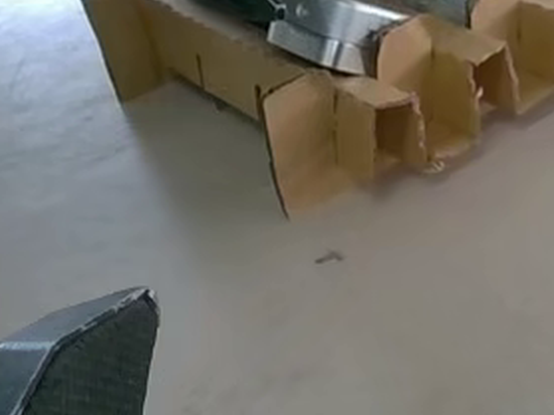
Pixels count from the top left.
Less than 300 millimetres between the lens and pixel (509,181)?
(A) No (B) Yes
B
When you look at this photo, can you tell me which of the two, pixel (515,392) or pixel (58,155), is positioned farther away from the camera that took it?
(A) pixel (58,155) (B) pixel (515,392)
A
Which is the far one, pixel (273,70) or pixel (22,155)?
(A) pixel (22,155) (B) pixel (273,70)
A
